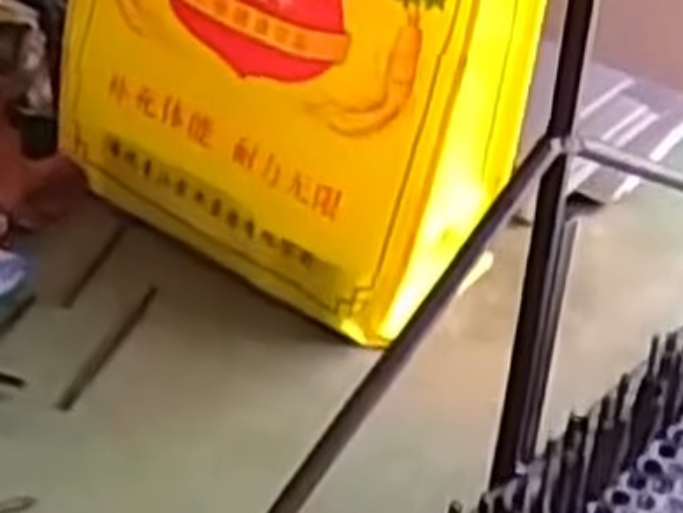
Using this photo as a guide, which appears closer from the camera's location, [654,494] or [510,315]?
[654,494]

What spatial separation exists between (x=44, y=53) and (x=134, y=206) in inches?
6.02

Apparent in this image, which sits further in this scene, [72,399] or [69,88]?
[69,88]

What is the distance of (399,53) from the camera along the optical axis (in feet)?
2.273

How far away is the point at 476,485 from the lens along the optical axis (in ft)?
2.294

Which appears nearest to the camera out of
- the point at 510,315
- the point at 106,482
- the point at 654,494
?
the point at 654,494

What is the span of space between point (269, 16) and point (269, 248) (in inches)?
5.12

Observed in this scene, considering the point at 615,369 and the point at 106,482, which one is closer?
the point at 106,482

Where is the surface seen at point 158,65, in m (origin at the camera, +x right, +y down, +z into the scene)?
(-0.107, -0.111, 0.793)

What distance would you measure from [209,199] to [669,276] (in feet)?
0.903

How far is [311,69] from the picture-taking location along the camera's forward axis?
727 millimetres

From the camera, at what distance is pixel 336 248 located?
73.9 centimetres

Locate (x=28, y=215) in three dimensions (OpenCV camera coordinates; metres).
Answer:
(-0.191, -0.026, 0.835)

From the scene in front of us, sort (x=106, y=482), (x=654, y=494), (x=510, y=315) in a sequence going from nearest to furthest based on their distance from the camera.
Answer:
1. (x=654, y=494)
2. (x=106, y=482)
3. (x=510, y=315)

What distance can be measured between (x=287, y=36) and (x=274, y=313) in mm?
157

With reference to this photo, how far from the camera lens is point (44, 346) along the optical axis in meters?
0.739

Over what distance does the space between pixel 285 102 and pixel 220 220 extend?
3.74 inches

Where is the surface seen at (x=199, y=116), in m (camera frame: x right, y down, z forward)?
(-0.082, -0.080, 0.782)

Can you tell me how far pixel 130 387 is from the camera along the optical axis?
0.711 m

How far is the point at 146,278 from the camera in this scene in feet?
2.558

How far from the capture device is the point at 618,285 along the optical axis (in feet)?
2.564

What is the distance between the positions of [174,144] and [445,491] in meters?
0.261

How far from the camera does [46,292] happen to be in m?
0.777
